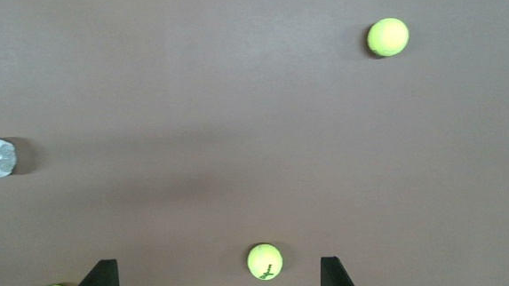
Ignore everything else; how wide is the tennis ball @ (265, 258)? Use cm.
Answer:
6.5 cm
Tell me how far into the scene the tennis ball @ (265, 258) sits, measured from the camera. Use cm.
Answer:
66.0 cm
